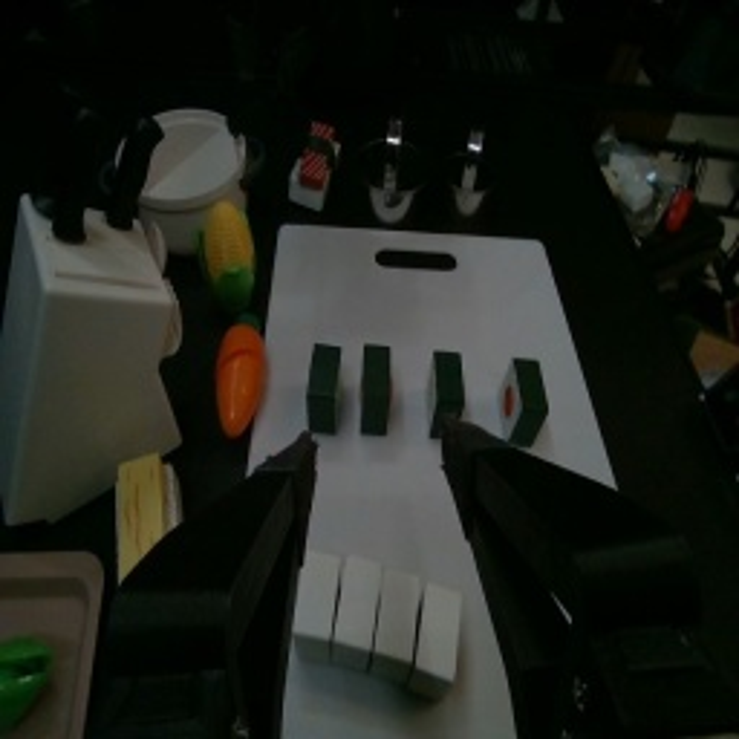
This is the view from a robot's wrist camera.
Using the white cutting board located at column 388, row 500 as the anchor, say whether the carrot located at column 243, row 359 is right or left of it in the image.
left
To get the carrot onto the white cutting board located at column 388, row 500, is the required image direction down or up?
down
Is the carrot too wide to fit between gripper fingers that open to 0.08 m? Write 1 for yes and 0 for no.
0
